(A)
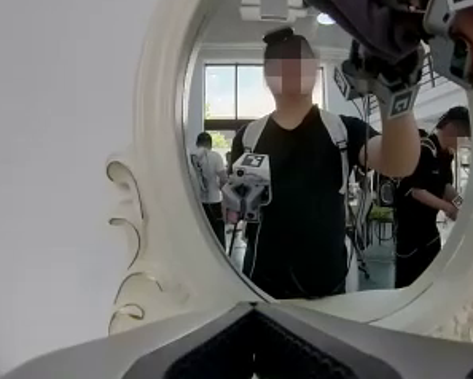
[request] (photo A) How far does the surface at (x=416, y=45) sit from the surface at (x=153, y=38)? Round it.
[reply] around 32 centimeters
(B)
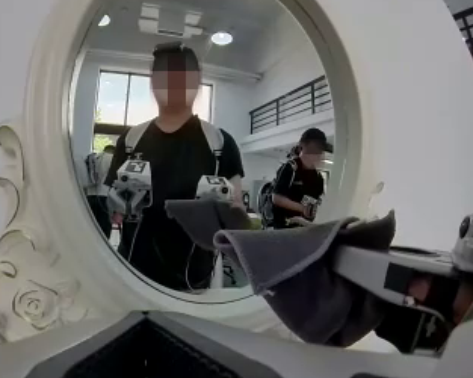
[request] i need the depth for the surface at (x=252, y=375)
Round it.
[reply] around 6 centimeters
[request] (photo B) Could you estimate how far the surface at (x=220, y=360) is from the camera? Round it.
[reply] around 7 centimeters
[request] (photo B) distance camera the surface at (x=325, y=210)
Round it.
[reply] around 42 centimeters
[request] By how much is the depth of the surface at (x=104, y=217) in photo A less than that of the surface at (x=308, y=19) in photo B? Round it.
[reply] 13 centimeters
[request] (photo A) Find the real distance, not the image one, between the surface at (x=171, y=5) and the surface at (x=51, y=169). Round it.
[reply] around 24 centimeters
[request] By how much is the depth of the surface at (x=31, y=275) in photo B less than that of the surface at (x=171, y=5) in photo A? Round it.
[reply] 5 centimeters
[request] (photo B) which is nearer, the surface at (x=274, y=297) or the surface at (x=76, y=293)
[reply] the surface at (x=274, y=297)
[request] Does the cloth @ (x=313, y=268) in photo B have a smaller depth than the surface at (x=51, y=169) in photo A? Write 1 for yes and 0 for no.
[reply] 1
